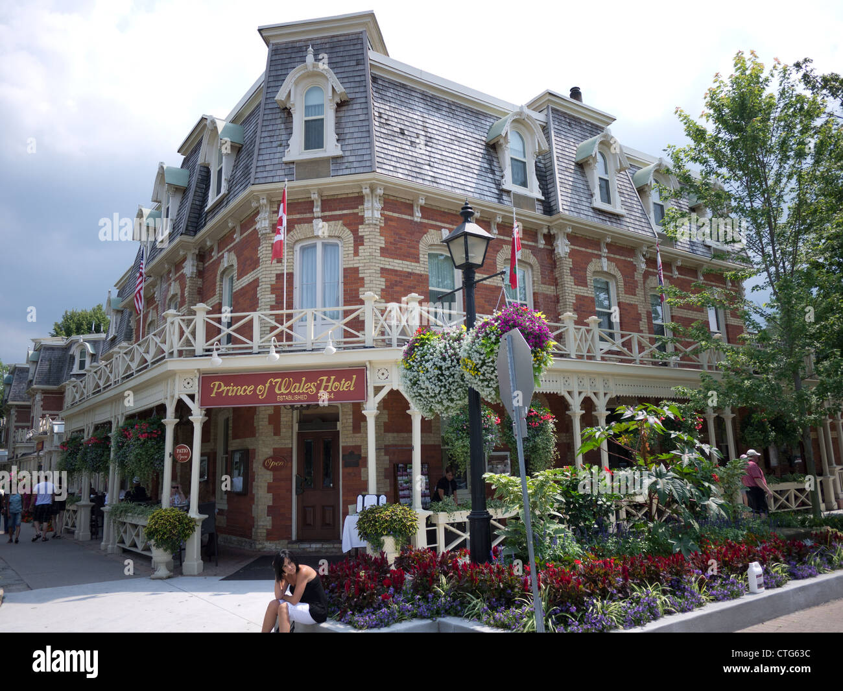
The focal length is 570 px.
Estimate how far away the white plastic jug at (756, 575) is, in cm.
687.1
